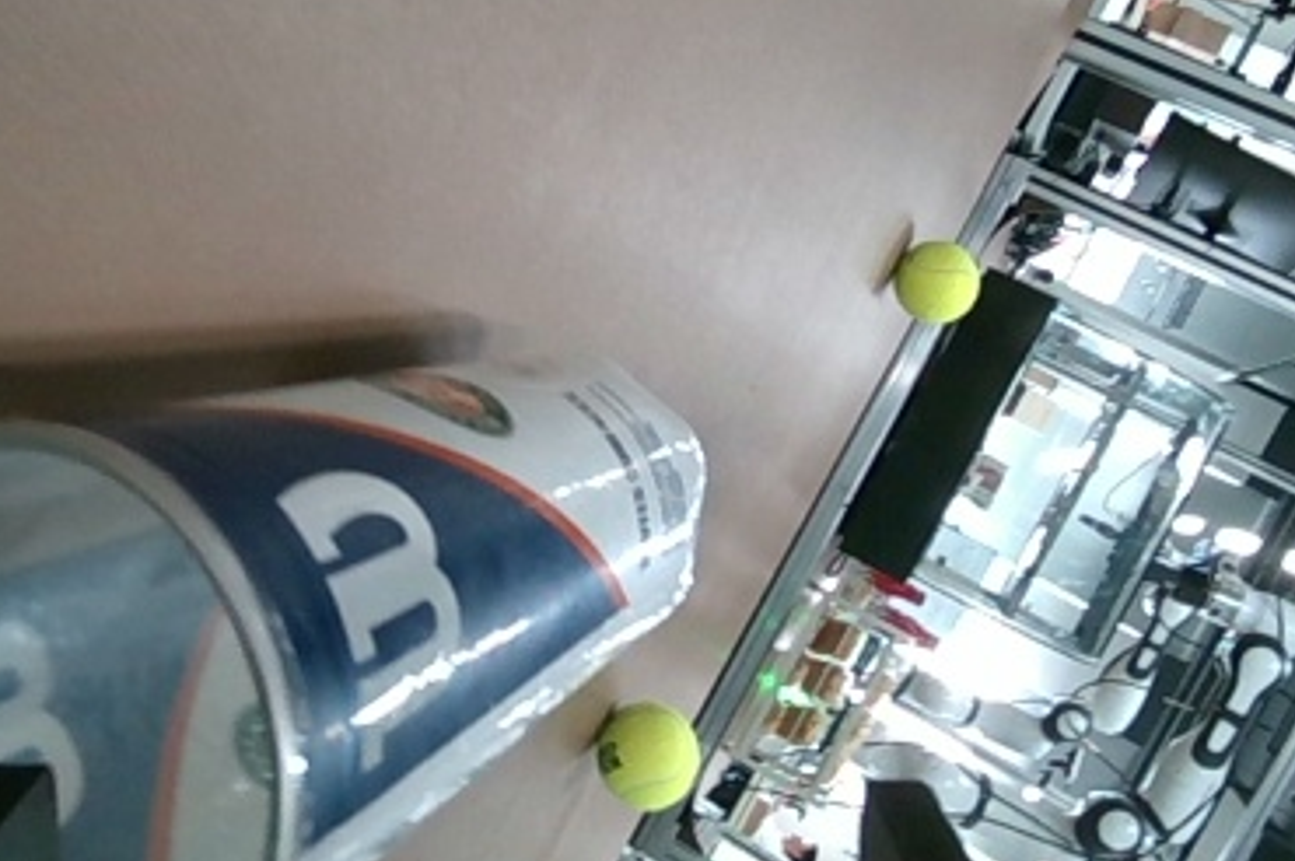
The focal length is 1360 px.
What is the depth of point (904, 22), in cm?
64.2
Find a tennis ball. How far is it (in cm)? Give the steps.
Position in the image: (649, 747)
Opposite edges: (647, 701), (647, 810)
Apparent size = 810 − 701 = 109 px
Real size ≈ 6.9 cm
Depth = focal length × real size ÷ apparent size = 1360 × 6.9 ÷ 109 = 86.1 cm
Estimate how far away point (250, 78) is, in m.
0.202
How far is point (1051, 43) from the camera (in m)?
1.385
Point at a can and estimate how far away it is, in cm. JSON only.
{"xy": [267, 621], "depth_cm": 15.8}
